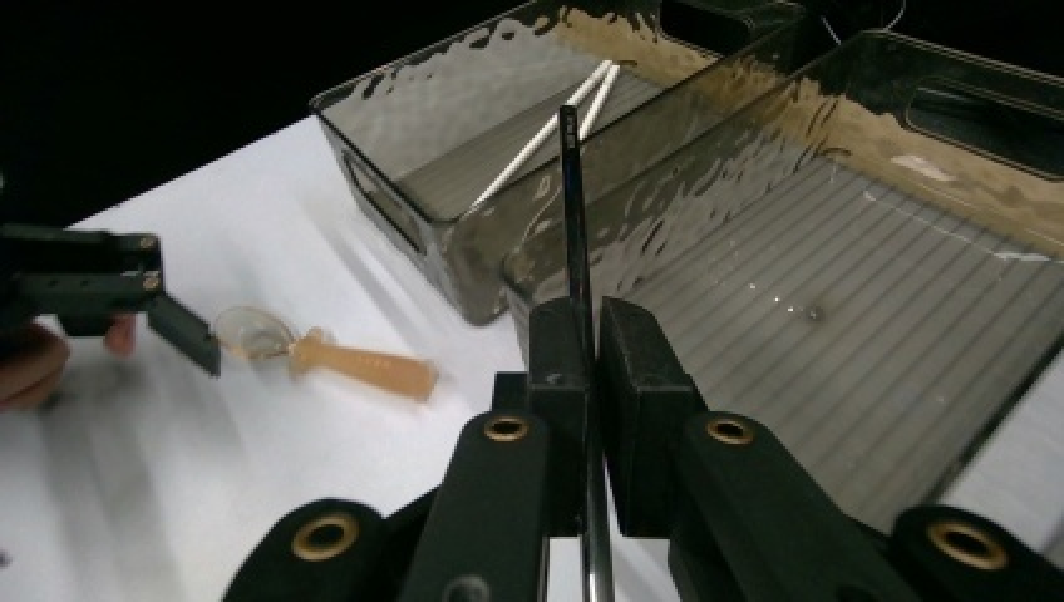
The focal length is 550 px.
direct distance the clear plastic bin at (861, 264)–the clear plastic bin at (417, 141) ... 11 inches
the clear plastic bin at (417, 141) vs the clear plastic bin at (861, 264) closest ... the clear plastic bin at (861, 264)
